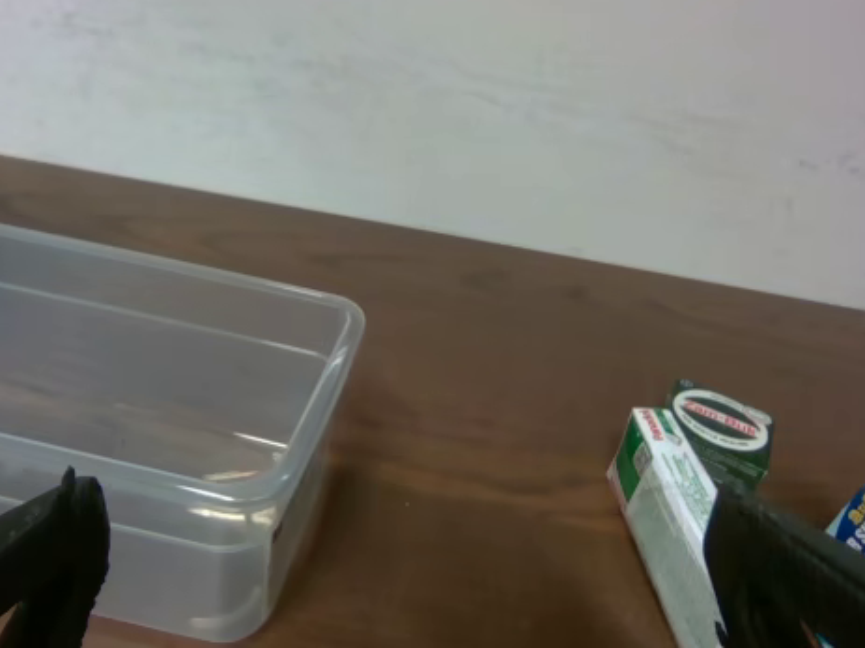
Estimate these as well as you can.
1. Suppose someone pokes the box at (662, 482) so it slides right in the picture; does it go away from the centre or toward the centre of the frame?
Away from the centre.
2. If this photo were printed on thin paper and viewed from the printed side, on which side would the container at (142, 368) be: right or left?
Left.
